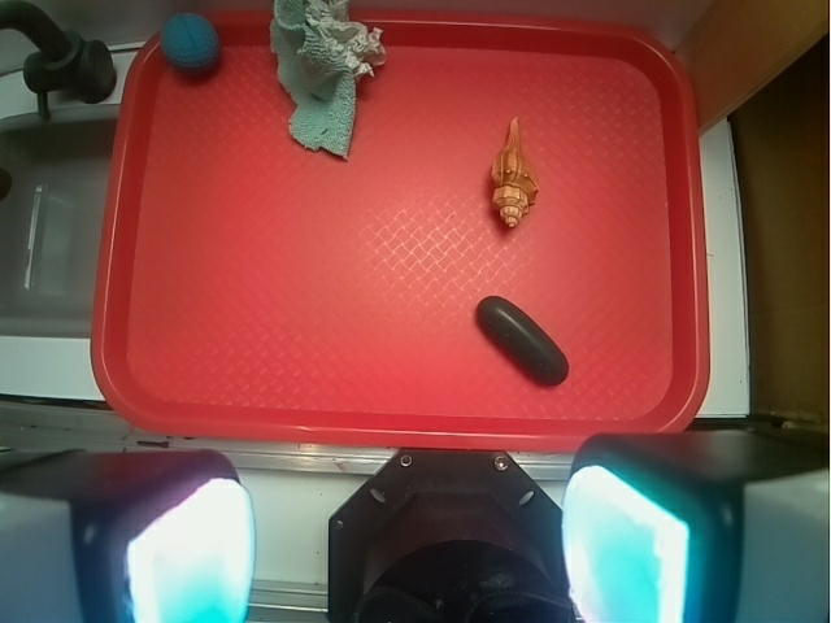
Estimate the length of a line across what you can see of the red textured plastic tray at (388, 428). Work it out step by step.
Physical span ≈ 41.1 cm
Edges: (105, 217), (703, 242)
Span in pixels = √((703 - 105)² + (242 - 217)²) = 599 px
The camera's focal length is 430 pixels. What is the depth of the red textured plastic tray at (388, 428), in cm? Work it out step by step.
Depth = focal length · physical span / span in pixels = 430 · 41.1 / 599 = 29.5 cm
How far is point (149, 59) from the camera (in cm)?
29.7
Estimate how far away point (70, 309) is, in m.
0.308
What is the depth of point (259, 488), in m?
0.292
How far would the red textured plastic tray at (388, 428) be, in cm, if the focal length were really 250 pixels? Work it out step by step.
Depth = focal length · physical span / span in pixels = 250 · 41.1 / 599 = 17.2 cm
